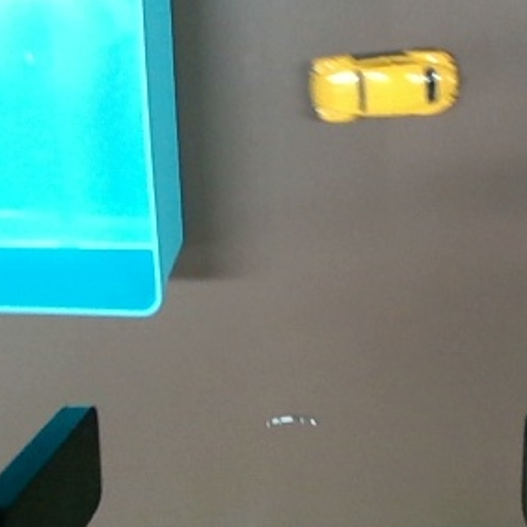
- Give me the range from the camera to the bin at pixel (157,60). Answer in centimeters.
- 49.0 cm
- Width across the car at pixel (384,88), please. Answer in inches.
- 1.8 in
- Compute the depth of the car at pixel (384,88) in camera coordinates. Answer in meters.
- 0.521 m
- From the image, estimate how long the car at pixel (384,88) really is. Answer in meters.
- 0.111 m
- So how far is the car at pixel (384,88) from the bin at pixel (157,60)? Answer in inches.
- 6.3 in
